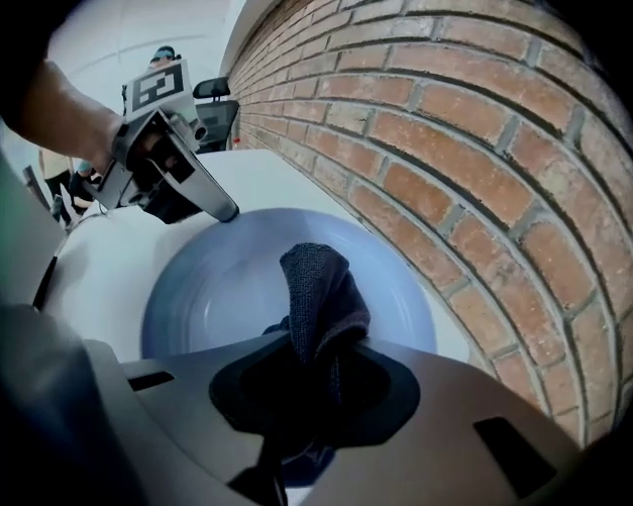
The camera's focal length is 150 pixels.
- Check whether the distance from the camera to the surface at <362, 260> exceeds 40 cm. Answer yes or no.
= No.
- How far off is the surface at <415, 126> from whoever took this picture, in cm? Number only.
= 14.3
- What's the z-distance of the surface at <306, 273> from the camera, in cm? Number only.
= 9.4
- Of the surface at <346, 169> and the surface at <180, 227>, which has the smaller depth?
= surface at <180, 227>
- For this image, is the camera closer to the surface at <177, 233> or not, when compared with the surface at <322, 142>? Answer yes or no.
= Yes.
